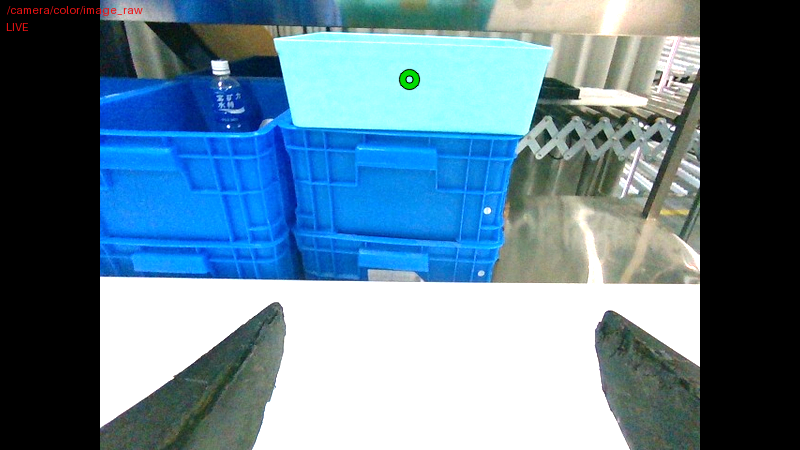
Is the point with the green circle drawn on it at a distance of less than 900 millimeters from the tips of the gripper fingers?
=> Yes.
